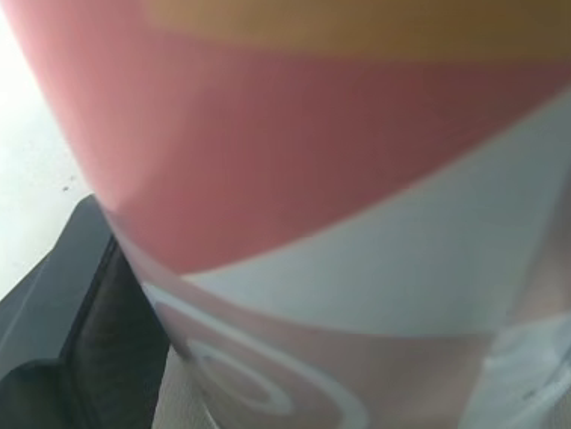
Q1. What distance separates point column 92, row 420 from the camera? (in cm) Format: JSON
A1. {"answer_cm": 6.3}

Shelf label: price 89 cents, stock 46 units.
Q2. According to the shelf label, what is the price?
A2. The price is 89 cents.

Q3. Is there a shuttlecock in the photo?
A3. No, there is no shuttlecock in the photo.

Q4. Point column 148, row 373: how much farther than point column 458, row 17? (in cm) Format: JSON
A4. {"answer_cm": 3.6}

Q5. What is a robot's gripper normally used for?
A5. It is normally used for grasping and holding objects.

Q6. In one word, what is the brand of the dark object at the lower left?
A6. Unknown

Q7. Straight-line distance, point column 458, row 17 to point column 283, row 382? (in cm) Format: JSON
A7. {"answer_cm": 3.9}

